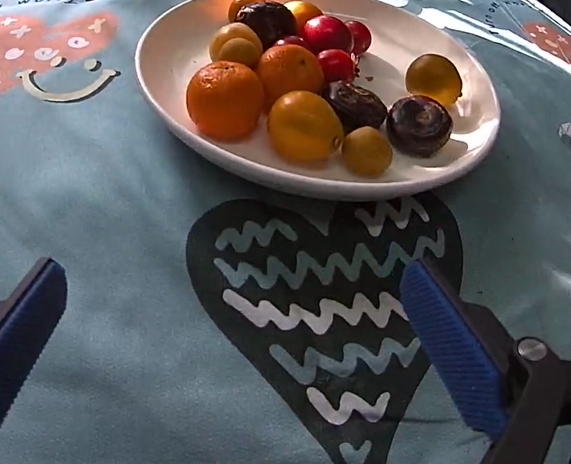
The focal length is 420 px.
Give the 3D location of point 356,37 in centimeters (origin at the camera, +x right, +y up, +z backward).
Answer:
(6.0, 15.0, -30.4)

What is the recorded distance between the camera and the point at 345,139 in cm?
22.7

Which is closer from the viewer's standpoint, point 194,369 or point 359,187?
point 194,369

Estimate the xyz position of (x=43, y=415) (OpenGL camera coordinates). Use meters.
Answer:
(-0.095, -0.083, -0.143)

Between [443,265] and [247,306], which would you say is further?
[443,265]

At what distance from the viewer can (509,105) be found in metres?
0.31

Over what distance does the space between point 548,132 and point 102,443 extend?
0.36 m

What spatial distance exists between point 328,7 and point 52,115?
263 mm

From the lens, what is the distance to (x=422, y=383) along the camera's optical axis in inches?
6.97

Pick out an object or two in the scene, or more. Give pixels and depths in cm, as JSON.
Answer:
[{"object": "pink smiling heart", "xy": [35, 53], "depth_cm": 27.8}, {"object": "pale blue printed tablecloth", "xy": [110, 186], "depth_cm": 21.6}, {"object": "wide white ceramic plate", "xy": [164, 63], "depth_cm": 26.7}, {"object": "blue cloth", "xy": [110, 227], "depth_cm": 20.2}]

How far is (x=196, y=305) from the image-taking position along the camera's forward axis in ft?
0.62

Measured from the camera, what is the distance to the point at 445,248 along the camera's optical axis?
221mm

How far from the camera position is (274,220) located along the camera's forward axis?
0.22 m

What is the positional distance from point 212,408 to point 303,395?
0.04 meters

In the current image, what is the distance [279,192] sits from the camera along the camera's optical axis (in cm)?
22.7

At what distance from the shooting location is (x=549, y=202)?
0.809ft

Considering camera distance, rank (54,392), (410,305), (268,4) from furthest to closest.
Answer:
(268,4) → (54,392) → (410,305)

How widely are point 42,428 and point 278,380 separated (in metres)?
0.10
